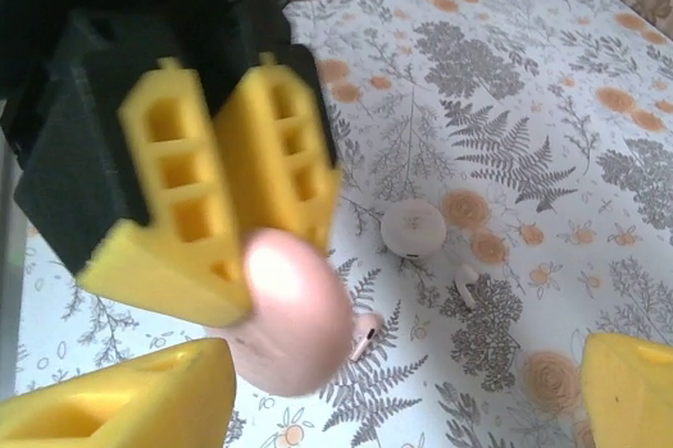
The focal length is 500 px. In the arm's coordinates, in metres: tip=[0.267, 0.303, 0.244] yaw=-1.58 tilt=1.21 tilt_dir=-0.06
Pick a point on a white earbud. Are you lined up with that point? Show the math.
White earbud: at (368, 324)
Where the gripper would land if lowered vertically: below the image
Gap right in the image: about 0.001 m
Gap up in the image: about 0.119 m
Image right, in the arm's axes = (cos(yaw), sin(yaw)) = (cos(-1.58), sin(-1.58)) = (-0.009, -1.000)
Image up, in the arm's axes = (-sin(yaw), cos(yaw)) = (1.000, -0.009)
Move = gap right * image right + gap up * image up = 0.001 * (-0.009, -1.000) + 0.119 * (1.000, -0.009) = (0.119, -0.002) m
Goal = tip + move = (0.267, 0.303) + (0.119, -0.002) = (0.386, 0.301) m
Distance to move = sqrt(0.119^2 + (-0.002)^2) = 0.119 m
Lined up (within 0.02 m)? 0.119 >= 0.02, so no
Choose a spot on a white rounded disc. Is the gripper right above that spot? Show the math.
White rounded disc: at (414, 227)
Where the gripper would land if lowered vertically: below the image
Gap right in the image: about 0.032 m
Gap up in the image: about 0.189 m
Image right, in the arm's axes = (cos(yaw), sin(yaw)) = (cos(-1.58), sin(-1.58)) = (-0.009, -1.000)
Image up, in the arm's axes = (-sin(yaw), cos(yaw)) = (1.000, -0.009)
Move = gap right * image right + gap up * image up = 0.032 * (-0.009, -1.000) + 0.189 * (1.000, -0.009) = (0.189, -0.034) m
Goal = tip + move = (0.267, 0.303) + (0.189, -0.034) = (0.456, 0.269) m
Distance to move = sqrt(0.189^2 + (-0.034)^2) = 0.192 m
Lined up (within 0.02 m)? 0.192 >= 0.02, so no
